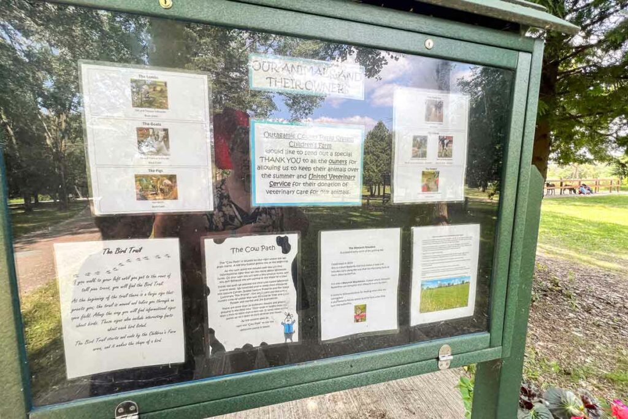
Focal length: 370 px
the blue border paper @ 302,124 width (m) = 0.245
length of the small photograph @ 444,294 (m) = 0.131
